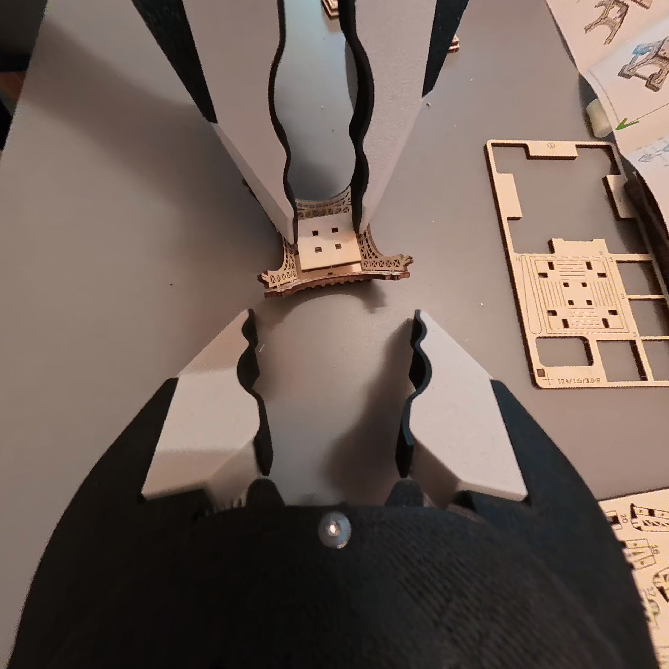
depth of pixel x=415, y=263
A: 0.73 metres
B: 0.35 metres
C: 0.17 metres
D: 0.08 metres
C
Give the depth of pixel x=203, y=423 relative to the camera.
A: 0.60 metres
B: 0.07 metres
C: 0.30 metres
D: 0.15 metres
B
Quick sanity check: pixel x=309, y=431 more than 0.3 metres out from the camera?
A: Yes
B: No
B
Which one is more distant from the lens: pixel x=169, y=442 or pixel x=498, y=666?
A: pixel x=498, y=666
B: pixel x=169, y=442
B
What depth does the camera see pixel x=491, y=476 at?
A: 0.03 metres
B: 0.06 metres
B
How distant is pixel x=450, y=390 from pixel x=169, y=442?
A: 0.08 metres
B: 0.04 metres
C: 0.15 metres
D: 0.02 metres
A
Q: distance between pixel x=203, y=423 and pixel x=415, y=263?
A: 0.05 metres
B: 0.03 metres
C: 0.08 metres
D: 0.14 metres
D
what depth is pixel x=450, y=390 at
A: 0.12 metres
B: 0.08 metres
B
